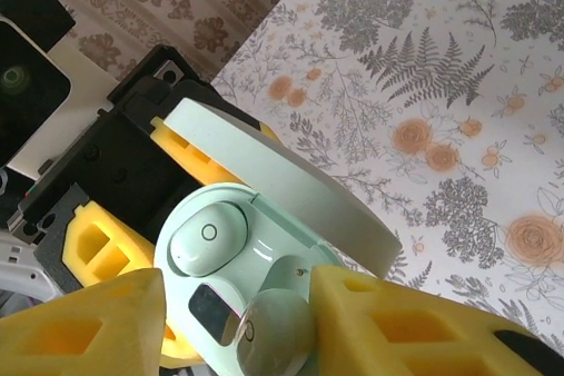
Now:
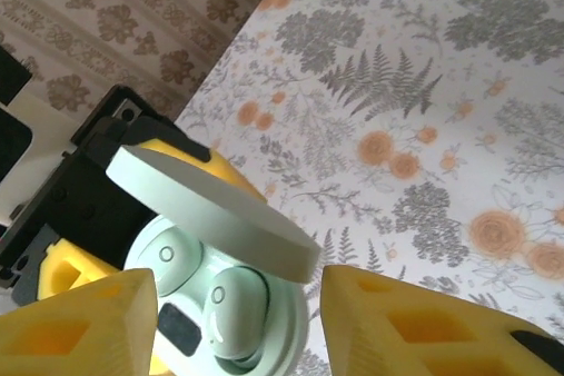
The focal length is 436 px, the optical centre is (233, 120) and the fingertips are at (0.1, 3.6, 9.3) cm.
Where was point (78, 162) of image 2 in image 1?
[114, 122]
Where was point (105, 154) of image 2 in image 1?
[144, 115]
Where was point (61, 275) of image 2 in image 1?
[89, 239]
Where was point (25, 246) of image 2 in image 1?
[52, 203]
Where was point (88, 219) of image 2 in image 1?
[119, 183]
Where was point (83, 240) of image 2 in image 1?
[114, 205]
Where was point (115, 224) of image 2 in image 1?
[147, 191]
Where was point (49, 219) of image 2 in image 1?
[79, 178]
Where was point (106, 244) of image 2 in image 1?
[137, 212]
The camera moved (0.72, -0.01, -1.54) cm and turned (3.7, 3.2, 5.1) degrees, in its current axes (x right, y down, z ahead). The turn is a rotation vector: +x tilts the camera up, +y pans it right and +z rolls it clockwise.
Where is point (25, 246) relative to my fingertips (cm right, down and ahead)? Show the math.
Match in image 1: (52, 203)
Lens distortion: too large to triangulate
Depth: about 16.6 cm
Right of the camera = (x - centre x) * depth / focal length = (25 - 233) * 16.6 / 436 = -7.9 cm
Down from the camera = (y - centre y) * depth / focal length = (246 - 120) * 16.6 / 436 = 4.8 cm
Offset = (right, down, depth) - fingertips = (-7.9, 4.8, 16.6) - (0.1, 3.6, 9.3) = (-8.0, 1.2, 7.3) cm
Between the fingers? no
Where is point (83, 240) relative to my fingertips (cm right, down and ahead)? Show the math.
Match in image 1: (114, 205)
Lens distortion: too large to triangulate
Depth: about 17.3 cm
Right of the camera = (x - centre x) * depth / focal length = (83 - 233) * 17.3 / 436 = -6.0 cm
Down from the camera = (y - centre y) * depth / focal length = (240 - 120) * 17.3 / 436 = 4.8 cm
Offset = (right, down, depth) - fingertips = (-6.0, 4.8, 17.3) - (0.1, 3.6, 9.3) = (-6.1, 1.2, 8.0) cm
Between the fingers? no
